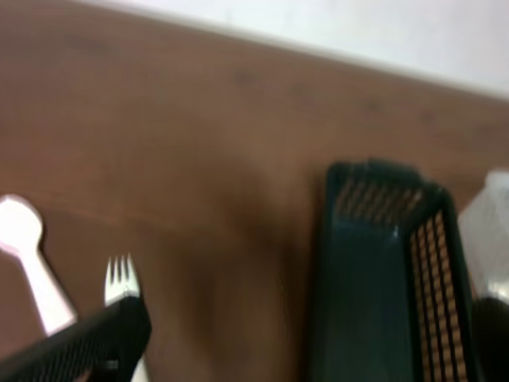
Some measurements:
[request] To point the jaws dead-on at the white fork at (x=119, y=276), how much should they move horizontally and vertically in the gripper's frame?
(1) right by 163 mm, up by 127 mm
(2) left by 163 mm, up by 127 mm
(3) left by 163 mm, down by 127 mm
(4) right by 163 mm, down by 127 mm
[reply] 3
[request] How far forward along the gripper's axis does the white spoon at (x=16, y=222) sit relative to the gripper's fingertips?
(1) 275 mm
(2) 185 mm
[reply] 2
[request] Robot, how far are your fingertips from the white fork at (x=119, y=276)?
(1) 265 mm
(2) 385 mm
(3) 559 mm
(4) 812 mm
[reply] 1
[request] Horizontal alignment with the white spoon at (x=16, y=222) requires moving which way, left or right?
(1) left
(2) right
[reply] 1
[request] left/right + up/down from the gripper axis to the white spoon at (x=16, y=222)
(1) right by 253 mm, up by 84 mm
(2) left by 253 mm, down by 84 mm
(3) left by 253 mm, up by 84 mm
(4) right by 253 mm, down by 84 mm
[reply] 2
